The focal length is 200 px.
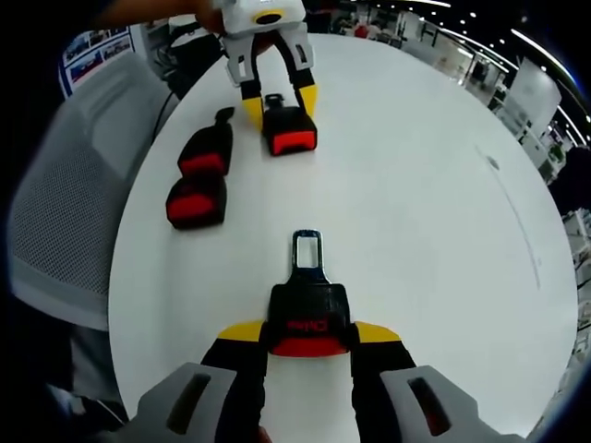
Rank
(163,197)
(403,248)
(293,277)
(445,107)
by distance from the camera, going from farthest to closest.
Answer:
1. (445,107)
2. (163,197)
3. (403,248)
4. (293,277)

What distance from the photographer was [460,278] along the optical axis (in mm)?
144

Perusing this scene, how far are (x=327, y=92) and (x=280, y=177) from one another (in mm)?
231

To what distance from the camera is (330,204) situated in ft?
0.581

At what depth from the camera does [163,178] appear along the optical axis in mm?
193

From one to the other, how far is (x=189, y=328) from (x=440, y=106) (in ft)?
2.067

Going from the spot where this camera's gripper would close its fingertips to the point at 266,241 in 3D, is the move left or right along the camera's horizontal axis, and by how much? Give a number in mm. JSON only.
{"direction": "left", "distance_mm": 33}

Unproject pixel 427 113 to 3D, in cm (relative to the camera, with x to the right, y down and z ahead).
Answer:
(25.9, -23.7, 29.0)

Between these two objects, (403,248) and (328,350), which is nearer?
(328,350)

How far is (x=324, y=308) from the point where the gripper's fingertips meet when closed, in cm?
2.3

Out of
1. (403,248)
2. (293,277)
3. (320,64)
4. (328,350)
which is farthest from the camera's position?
(320,64)

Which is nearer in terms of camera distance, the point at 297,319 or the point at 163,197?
the point at 297,319

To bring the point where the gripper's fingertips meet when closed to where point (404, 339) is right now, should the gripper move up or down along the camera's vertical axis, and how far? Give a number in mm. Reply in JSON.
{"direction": "down", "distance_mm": 26}

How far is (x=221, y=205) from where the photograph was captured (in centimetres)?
14.9

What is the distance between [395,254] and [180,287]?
0.614ft

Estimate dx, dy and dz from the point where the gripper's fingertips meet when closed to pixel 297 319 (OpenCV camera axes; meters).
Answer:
(-0.006, -0.009, -0.020)

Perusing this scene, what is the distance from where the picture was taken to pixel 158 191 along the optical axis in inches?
7.25

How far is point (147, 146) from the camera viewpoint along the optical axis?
241mm

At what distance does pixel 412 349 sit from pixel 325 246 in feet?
0.382

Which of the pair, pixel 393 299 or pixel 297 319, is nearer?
pixel 297 319

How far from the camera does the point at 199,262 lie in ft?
0.490

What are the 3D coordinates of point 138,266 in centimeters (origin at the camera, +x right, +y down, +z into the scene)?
(-16.3, 3.7, 14.3)

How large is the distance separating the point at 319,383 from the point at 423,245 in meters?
0.149

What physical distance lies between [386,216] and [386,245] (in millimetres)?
31

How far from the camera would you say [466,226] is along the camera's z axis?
17.1 cm

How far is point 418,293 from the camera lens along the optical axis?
0.460ft

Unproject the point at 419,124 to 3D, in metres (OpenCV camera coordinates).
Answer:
(0.209, -0.185, 0.263)
